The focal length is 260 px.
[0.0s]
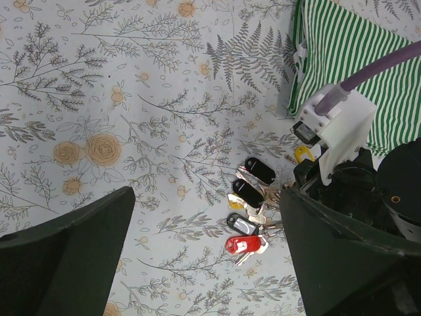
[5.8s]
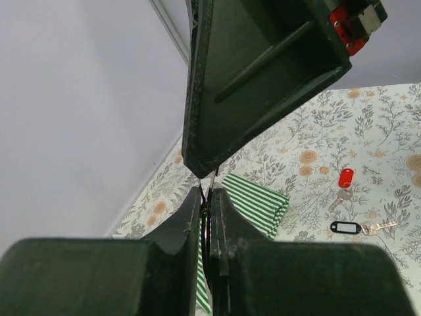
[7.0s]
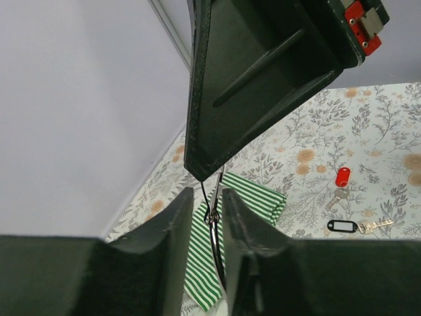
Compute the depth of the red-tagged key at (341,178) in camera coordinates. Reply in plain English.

The red-tagged key at (341,178) sits 0.509 metres from the camera.

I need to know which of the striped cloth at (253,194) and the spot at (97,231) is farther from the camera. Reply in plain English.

Of the two, the striped cloth at (253,194) and the spot at (97,231), the farther is the spot at (97,231).

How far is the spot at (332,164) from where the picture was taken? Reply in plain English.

The distance from the camera to the spot at (332,164) is 0.543 metres.

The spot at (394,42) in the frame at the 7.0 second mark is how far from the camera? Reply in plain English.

The spot at (394,42) in the frame at the 7.0 second mark lies at roughly 0.593 metres from the camera.

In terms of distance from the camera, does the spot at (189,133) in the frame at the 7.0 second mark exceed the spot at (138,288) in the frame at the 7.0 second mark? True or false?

true

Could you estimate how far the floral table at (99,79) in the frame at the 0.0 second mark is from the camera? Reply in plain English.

The camera is separated from the floral table at (99,79) in the frame at the 0.0 second mark by 0.305 metres.

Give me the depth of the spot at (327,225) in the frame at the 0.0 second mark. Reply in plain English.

From where the picture was taken, the spot at (327,225) in the frame at the 0.0 second mark is about 0.091 metres away.

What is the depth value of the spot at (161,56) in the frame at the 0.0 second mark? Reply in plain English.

The camera is separated from the spot at (161,56) in the frame at the 0.0 second mark by 0.323 metres.

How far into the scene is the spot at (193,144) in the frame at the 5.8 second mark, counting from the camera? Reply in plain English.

The scene depth at the spot at (193,144) in the frame at the 5.8 second mark is 0.112 metres.

